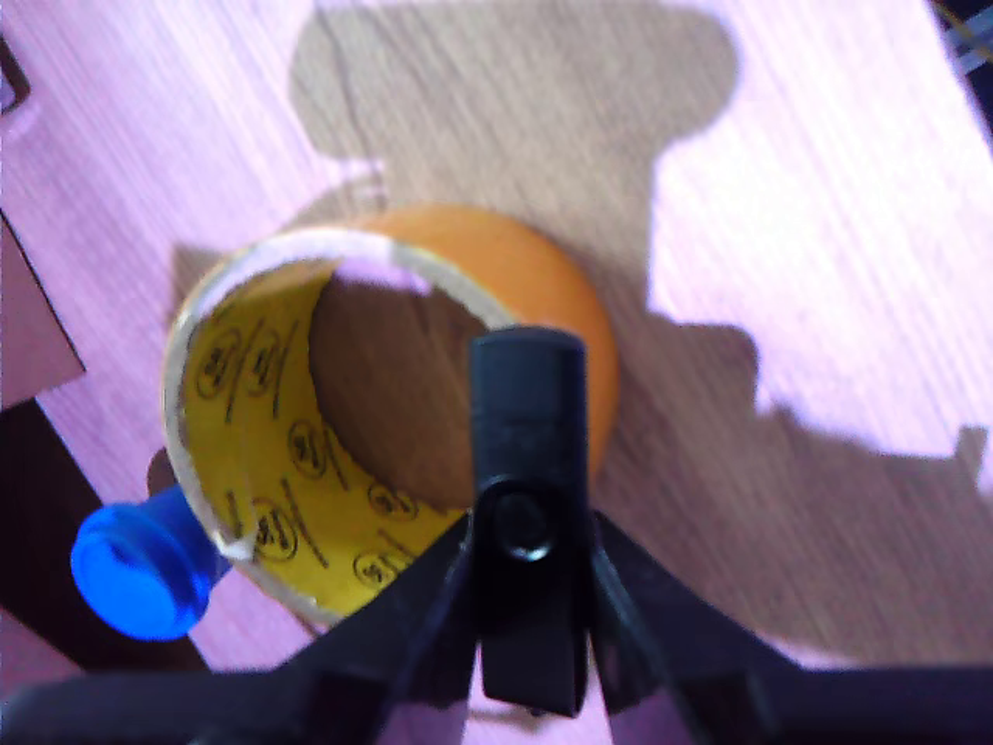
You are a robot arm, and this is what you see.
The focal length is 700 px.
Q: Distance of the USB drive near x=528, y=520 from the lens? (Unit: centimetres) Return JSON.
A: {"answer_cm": 11.1}
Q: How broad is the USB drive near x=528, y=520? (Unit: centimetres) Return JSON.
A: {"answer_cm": 1.9}
